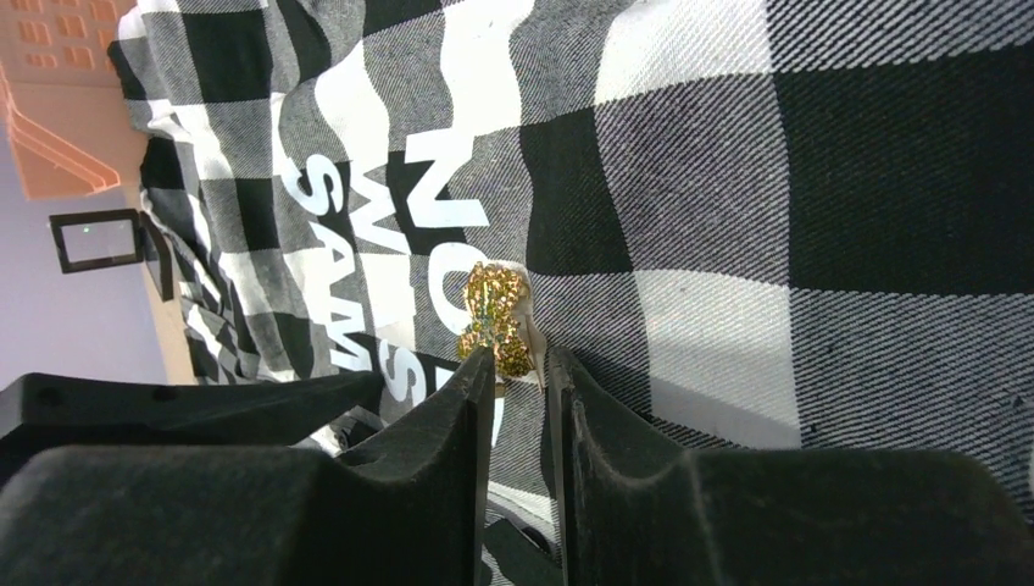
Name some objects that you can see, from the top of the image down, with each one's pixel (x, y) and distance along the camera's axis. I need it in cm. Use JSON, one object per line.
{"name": "orange plastic basket", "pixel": [65, 115], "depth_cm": 36.5}
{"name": "black rectangular frame", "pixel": [56, 221], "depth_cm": 49.9}
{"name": "black white checkered cloth", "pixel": [755, 224], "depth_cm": 9.6}
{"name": "gold glitter hair clip", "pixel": [492, 293], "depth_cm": 15.6}

